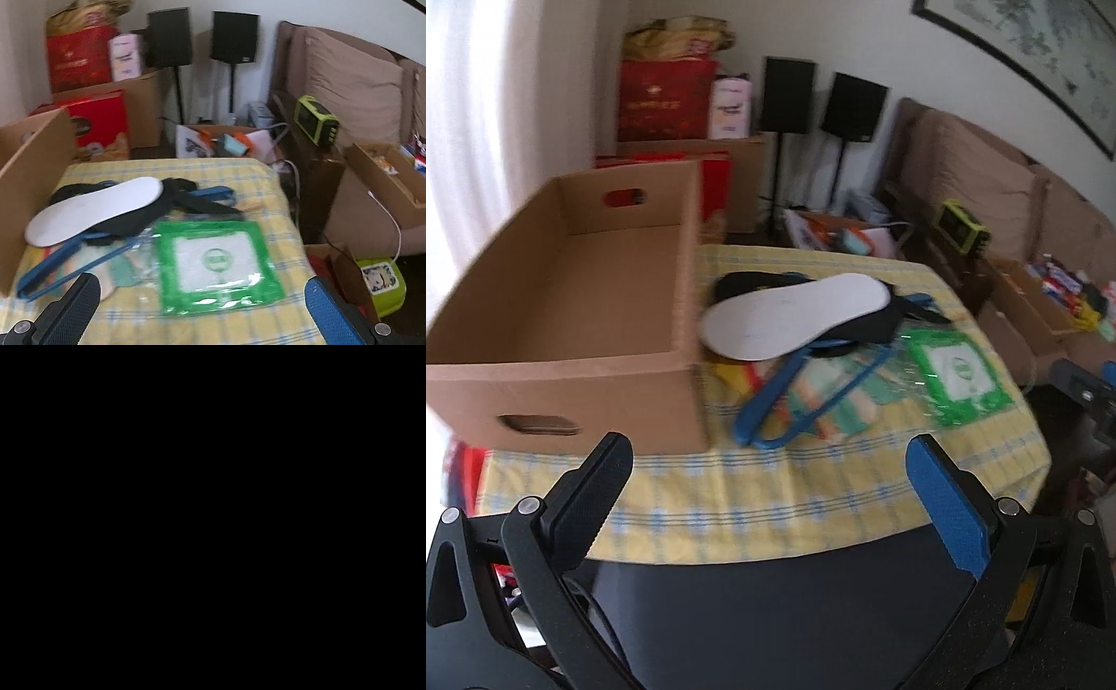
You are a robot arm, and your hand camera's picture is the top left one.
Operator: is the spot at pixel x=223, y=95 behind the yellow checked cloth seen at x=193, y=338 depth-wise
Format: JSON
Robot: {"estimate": true}
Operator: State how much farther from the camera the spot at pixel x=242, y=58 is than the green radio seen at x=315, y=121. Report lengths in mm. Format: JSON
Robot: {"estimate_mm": 347}
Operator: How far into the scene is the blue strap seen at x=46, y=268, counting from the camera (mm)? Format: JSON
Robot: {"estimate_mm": 241}
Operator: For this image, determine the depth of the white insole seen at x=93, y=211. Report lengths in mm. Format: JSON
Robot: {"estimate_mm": 317}
